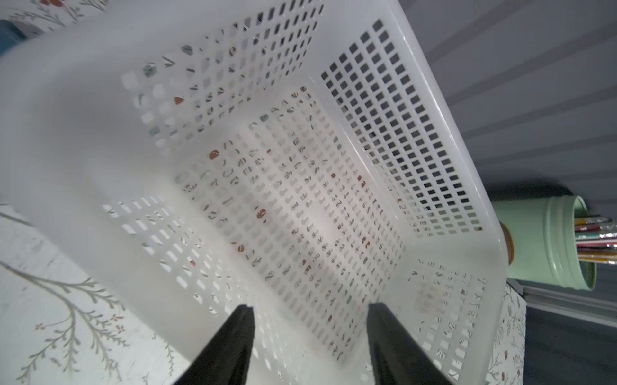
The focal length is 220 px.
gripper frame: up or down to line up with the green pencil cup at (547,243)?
Down.
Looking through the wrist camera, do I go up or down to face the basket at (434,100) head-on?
Up.
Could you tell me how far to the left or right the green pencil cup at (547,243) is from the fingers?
269 millimeters right.
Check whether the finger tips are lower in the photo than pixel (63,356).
No.
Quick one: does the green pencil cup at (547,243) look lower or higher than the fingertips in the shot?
Higher.
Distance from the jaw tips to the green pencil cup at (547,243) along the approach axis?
About 129 millimeters.
